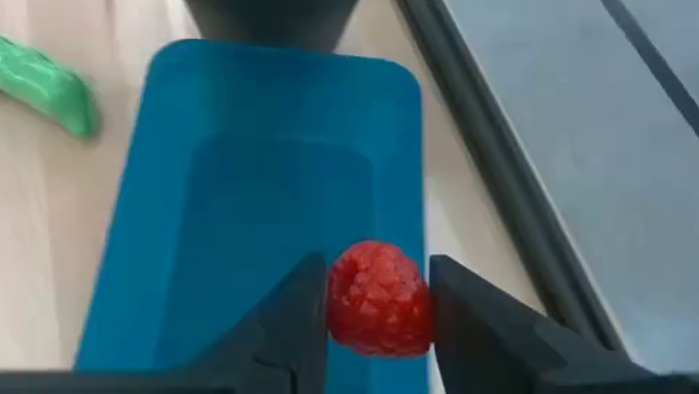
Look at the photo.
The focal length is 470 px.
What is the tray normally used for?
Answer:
Holding or carrying items
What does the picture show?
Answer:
A gripper holds a bumpy red object over a blue tray on a light wooden surface, with a green object to the left.
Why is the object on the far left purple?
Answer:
It isn't purple; it's green.
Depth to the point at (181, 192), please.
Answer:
~25.9 cm.
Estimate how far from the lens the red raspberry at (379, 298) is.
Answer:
~9.5 cm.
